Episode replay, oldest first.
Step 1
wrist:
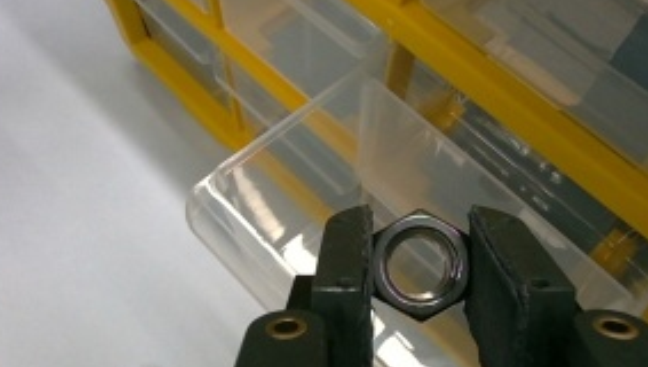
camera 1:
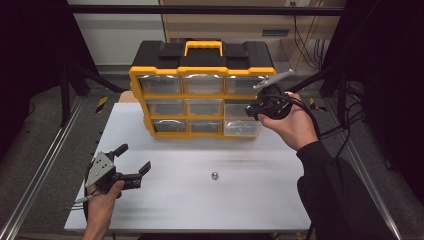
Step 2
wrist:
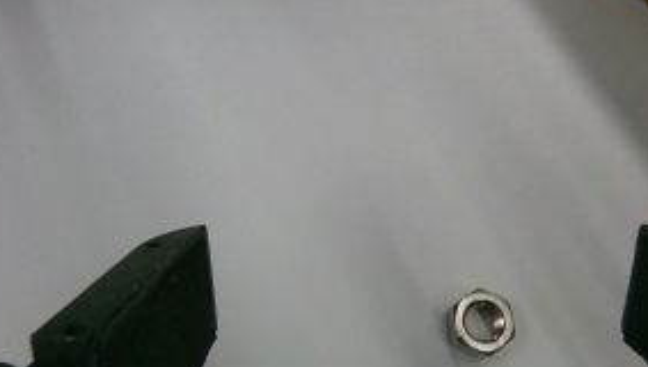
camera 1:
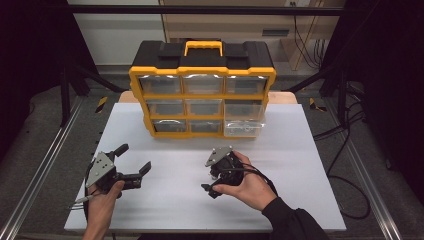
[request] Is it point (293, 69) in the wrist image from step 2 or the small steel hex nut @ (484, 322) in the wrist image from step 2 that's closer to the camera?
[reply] small steel hex nut @ (484, 322) in the wrist image from step 2
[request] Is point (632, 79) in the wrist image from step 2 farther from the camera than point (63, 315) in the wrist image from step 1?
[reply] No.
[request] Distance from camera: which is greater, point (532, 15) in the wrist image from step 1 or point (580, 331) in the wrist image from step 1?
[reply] point (532, 15) in the wrist image from step 1
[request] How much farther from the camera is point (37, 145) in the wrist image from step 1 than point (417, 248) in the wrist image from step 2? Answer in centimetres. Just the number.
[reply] 21.0
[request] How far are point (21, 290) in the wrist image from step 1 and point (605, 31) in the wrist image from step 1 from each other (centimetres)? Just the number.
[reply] 35.8
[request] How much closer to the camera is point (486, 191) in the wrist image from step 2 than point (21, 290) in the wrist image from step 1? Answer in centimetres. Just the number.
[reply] 14.4
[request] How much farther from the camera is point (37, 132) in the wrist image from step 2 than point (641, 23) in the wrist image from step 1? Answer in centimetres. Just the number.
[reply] 9.3
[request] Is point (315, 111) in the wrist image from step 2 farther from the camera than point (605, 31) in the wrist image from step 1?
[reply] Yes.
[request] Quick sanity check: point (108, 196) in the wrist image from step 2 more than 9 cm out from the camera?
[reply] Yes.
